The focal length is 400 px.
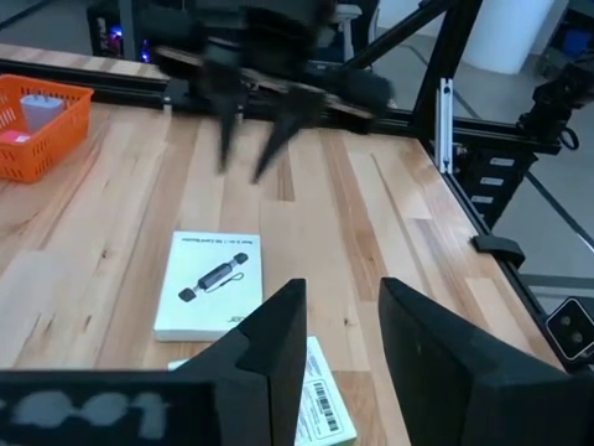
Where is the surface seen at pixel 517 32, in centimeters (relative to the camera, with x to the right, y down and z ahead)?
(206.0, -177.2, 364.9)

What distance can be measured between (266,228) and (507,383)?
40.2 centimetres

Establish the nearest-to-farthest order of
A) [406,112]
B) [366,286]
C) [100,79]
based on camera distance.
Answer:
[366,286]
[100,79]
[406,112]

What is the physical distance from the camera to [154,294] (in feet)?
1.165

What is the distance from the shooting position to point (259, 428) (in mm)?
46

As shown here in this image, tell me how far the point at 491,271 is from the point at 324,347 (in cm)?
23.0

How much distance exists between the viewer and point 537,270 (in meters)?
1.853

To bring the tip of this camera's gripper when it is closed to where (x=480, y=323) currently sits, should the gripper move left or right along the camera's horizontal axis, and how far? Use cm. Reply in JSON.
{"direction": "right", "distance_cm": 16.5}

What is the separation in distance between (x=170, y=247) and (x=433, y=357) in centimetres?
36.6

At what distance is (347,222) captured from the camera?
478 mm

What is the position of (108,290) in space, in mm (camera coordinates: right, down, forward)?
(-163, 58, 351)

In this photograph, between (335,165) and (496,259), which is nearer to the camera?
(496,259)

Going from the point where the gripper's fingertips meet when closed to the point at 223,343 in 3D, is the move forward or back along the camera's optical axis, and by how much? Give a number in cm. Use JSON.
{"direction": "back", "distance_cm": 4.0}

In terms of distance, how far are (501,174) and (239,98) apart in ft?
2.000

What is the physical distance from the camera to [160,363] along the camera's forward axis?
0.305 m

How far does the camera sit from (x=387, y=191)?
54.6cm

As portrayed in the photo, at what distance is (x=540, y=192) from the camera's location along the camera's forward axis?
8.036 ft

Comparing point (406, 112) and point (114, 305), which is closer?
point (114, 305)

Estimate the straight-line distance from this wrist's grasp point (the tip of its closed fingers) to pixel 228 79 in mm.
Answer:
246

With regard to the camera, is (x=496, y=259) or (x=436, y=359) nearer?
(x=436, y=359)

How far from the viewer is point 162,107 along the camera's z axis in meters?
0.634

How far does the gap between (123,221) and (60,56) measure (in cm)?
47.2

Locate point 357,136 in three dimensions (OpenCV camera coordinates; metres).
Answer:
(0.100, -0.143, 0.667)

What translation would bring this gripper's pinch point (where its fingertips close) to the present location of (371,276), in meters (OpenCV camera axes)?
(0.063, 0.035, 0.303)

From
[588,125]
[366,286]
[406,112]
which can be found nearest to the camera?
[366,286]

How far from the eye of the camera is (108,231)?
1.339 feet

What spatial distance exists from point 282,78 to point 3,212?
315 millimetres
